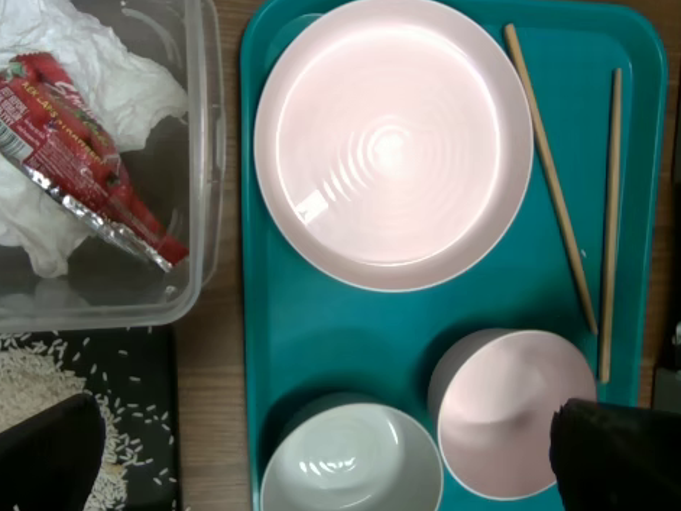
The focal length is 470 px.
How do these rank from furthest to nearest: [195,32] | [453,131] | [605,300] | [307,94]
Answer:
[605,300], [453,131], [307,94], [195,32]

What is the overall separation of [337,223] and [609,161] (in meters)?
0.21

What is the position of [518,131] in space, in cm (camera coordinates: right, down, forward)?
(12.0, -8.4, 32.0)

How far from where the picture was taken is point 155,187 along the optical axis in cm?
28.1

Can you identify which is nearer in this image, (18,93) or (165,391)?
(18,93)

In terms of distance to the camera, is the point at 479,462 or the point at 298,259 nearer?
the point at 298,259

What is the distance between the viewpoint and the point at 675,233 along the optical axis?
379 millimetres

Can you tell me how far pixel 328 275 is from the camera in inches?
11.89

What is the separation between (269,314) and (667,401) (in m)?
0.33

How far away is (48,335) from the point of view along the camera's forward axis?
290 mm

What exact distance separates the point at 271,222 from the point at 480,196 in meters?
0.15

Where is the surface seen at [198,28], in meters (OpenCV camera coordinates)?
(-0.059, -0.094, 0.192)

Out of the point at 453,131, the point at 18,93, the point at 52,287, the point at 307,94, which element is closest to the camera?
the point at 18,93

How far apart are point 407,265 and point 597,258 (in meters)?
0.16

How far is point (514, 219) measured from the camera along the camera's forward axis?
323 mm

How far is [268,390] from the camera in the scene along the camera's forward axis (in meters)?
0.33

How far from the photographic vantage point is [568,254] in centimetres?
35.6

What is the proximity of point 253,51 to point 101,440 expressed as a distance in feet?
0.82

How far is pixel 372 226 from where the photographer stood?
12.66 inches

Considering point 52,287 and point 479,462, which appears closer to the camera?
point 52,287

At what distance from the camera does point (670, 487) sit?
0.07 metres

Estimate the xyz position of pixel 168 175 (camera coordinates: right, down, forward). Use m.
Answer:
(-0.104, -0.048, 0.281)

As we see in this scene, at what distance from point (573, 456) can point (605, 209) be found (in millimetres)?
322
